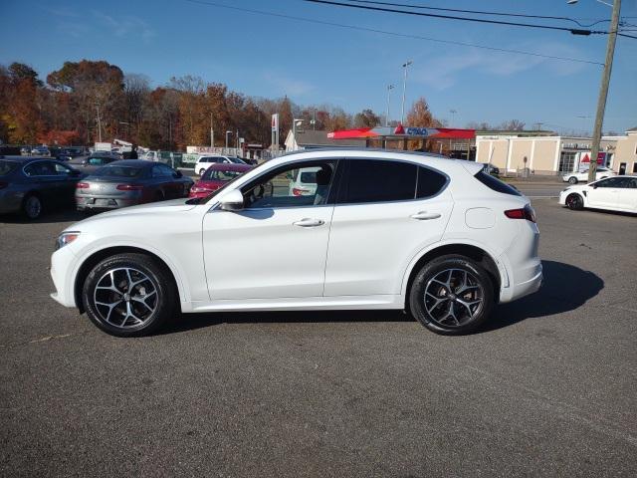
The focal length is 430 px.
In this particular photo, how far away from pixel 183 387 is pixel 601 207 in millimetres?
17677

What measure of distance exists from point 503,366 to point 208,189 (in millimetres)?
8971

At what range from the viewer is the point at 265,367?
11.5ft

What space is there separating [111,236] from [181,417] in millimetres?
1900

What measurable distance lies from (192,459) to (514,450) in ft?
6.14

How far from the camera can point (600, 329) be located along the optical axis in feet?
14.8

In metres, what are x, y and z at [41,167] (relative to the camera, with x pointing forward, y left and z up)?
(11.06, 7.06, 1.81)

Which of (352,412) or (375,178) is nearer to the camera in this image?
(352,412)

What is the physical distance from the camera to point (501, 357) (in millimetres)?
3799

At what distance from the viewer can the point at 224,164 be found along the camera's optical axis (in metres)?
12.4

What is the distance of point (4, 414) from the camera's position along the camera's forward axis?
9.26ft

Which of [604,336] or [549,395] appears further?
[604,336]

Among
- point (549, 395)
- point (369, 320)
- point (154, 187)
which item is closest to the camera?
point (549, 395)

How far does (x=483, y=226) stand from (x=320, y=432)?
2.51m

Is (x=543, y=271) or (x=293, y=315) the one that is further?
(x=543, y=271)

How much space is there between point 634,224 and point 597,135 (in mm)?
8148

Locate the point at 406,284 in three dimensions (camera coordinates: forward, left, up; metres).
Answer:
(4.18, -0.85, -0.44)

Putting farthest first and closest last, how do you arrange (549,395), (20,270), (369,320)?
(20,270)
(369,320)
(549,395)

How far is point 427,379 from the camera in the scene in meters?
3.38

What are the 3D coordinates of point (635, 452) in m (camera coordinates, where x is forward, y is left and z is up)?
(2.55, -1.86, -1.25)

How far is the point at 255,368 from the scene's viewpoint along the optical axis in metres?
3.50

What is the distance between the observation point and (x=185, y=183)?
1273cm

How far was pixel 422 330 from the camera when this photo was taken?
4.36 meters
